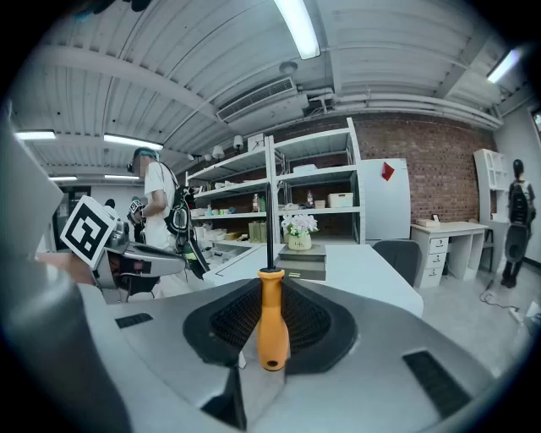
Which has more distance from the camera: the spot at (271, 139) or the spot at (223, 134)?
Answer:
spot at (223, 134)
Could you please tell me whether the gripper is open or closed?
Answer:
The gripper appears to be closed.
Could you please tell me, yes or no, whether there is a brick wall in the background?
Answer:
Yes, there is a brick wall in the background.
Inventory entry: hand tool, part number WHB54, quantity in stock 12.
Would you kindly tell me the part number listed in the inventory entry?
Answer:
The part number is WHB54.
What's the distance from my viewpoint to the orange-handled screwdriver @ (272, 325) in meters? Digits only.
Answer:
0.10
For this image, determine the depth of the spot at (305, 299). In meters, please. Digits only.
Answer:
0.07
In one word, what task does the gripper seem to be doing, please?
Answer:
Holding
